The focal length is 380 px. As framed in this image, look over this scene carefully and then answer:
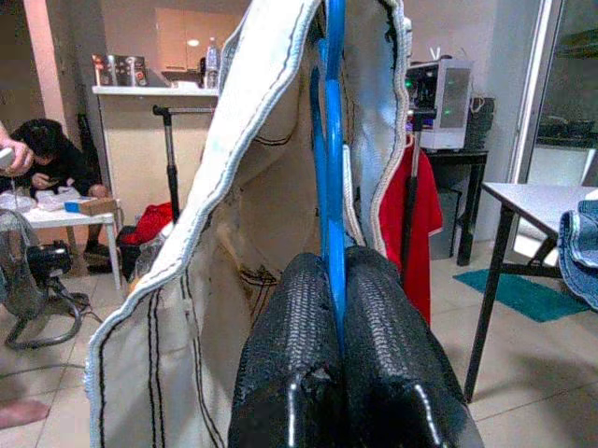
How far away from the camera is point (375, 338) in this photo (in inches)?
2.47

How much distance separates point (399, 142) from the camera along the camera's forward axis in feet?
0.40

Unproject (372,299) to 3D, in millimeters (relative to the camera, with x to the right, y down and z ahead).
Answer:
(14, 15, 70)

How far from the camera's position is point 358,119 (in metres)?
0.12

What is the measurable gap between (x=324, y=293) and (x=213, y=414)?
3.38 inches

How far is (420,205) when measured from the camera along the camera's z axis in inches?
37.22

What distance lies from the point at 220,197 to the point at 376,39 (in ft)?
0.21

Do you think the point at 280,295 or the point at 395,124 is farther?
the point at 395,124

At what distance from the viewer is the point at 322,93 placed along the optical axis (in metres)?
0.10

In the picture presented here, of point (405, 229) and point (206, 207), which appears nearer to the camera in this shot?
point (206, 207)

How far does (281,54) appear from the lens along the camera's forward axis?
93 mm

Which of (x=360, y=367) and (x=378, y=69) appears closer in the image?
(x=360, y=367)

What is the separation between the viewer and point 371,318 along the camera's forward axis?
6.6cm

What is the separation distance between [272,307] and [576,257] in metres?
0.60

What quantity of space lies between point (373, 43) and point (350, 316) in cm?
8.0

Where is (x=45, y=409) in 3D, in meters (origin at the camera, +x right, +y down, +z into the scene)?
(-0.758, 0.571, 1.114)

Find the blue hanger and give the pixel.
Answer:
[332, 140]

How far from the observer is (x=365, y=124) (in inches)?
4.80
